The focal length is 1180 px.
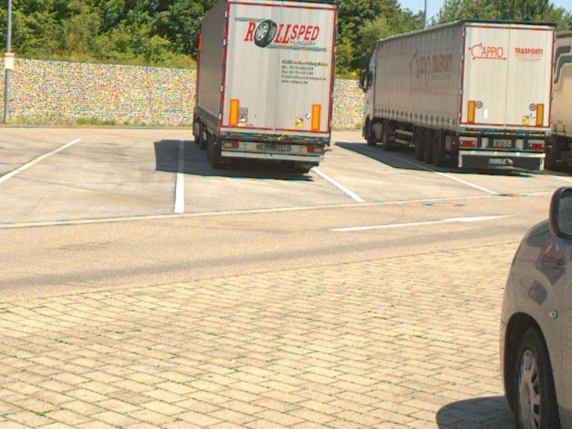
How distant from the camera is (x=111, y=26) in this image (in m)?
56.6

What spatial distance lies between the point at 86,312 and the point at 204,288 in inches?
57.5

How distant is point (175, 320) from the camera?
26.5 feet

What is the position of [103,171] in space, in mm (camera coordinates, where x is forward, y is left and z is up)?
(26019, 4031, 886)

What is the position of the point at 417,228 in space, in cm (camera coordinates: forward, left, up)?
(1668, -182, -18)

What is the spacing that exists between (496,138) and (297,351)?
26340 mm

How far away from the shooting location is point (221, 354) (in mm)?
7055

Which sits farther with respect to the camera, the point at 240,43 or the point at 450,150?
the point at 450,150

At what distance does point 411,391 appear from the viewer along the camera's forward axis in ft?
21.1

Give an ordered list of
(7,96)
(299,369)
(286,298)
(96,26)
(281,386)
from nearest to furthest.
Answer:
(281,386), (299,369), (286,298), (7,96), (96,26)

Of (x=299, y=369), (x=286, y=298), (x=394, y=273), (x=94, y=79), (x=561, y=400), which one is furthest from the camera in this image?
(x=94, y=79)

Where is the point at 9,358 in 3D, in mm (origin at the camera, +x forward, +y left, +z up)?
(6688, 1565, -779)

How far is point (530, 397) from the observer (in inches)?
224

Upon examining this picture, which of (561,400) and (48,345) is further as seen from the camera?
(48,345)

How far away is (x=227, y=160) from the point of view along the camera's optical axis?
28.9 meters

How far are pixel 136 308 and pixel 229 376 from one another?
2046 mm

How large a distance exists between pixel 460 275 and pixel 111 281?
315 centimetres

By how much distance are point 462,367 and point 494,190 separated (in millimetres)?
20496

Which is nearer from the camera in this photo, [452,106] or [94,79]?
[452,106]

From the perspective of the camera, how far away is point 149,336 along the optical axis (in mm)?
7545

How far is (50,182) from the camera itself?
901 inches

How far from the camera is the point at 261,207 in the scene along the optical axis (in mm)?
20293

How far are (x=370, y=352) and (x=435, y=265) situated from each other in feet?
14.1
